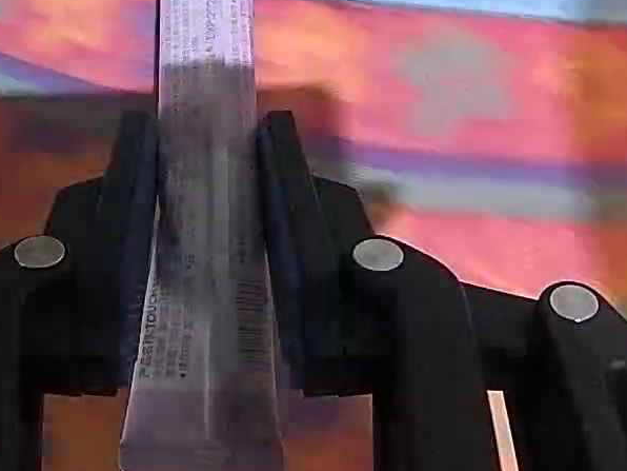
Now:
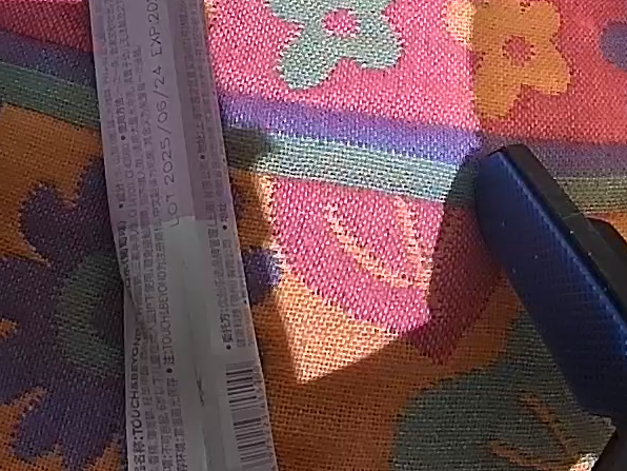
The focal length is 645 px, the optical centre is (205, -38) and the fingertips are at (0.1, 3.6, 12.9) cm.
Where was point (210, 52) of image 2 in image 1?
[354, 116]
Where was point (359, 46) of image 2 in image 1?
[471, 102]
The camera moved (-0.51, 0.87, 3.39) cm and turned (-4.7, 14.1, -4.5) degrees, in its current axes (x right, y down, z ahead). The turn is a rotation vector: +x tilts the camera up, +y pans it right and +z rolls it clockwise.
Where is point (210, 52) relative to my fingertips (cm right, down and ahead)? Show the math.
In image 1: (354, 116)
Lens distortion: too large to triangulate
Estimated depth ≈ 12.7 cm
Right of the camera = (x - centre x) * depth / focal length = (210 - 205) * 12.7 / 645 = 0.1 cm
Down from the camera = (y - centre y) * depth / focal length = (52 - (-38)) * 12.7 / 645 = 1.8 cm
From the fingertips = (right, down, depth) - fingertips = (0.1, 1.8, 12.7) - (0.1, 3.6, 12.9) = (0.0, -1.8, -0.2) cm
Between the fingers? no
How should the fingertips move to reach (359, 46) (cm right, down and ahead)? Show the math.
In image 1: (471, 102)
Lens distortion: too large to triangulate
Estimated depth ≈ 12.6 cm
Right of the camera = (x - centre x) * depth / focal length = (359 - 205) * 12.6 / 645 = 3.0 cm
Down from the camera = (y - centre y) * depth / focal length = (46 - (-38)) * 12.6 / 645 = 1.6 cm
From the fingertips = (right, down, depth) - fingertips = (3.0, 1.6, 12.6) - (0.1, 3.6, 12.9) = (2.9, -2.0, -0.3) cm
Between the fingers? no
